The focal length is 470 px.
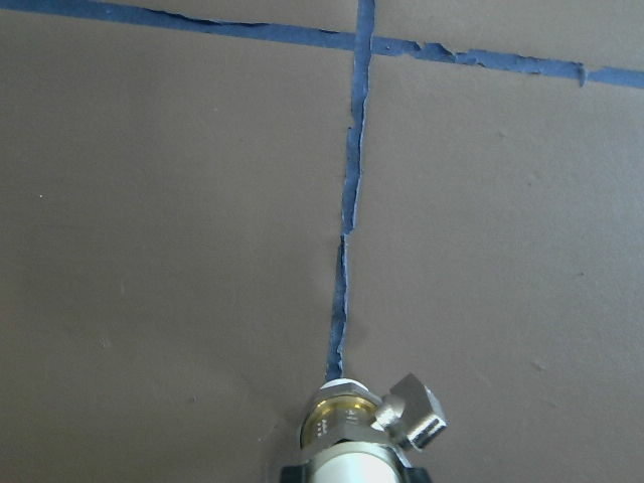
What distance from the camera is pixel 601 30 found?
0.269m

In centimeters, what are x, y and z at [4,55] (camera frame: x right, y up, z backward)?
(-16.3, 9.7, -23.9)

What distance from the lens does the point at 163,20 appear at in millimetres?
247

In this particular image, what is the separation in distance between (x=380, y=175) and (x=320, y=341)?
93 mm

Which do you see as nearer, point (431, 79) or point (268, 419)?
point (268, 419)

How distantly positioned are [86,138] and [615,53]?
0.296 meters

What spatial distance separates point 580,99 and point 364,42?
12.6cm

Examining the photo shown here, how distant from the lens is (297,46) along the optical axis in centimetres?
25.2

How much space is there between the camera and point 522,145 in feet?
0.850

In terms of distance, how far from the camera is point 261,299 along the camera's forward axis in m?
0.240

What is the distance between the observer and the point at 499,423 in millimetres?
246

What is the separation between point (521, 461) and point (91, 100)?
0.293 m

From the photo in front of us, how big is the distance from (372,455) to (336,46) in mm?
203

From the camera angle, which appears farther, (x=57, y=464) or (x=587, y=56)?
(x=587, y=56)

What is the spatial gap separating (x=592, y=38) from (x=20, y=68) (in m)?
0.313

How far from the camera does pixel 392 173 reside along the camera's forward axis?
0.825 ft

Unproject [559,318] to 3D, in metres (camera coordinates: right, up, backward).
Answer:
(0.129, -0.040, -0.254)

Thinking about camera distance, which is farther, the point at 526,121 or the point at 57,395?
the point at 526,121

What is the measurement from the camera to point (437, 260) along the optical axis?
0.821 feet

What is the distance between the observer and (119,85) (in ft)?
0.796

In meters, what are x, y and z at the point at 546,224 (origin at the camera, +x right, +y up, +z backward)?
(0.123, 0.011, -0.257)
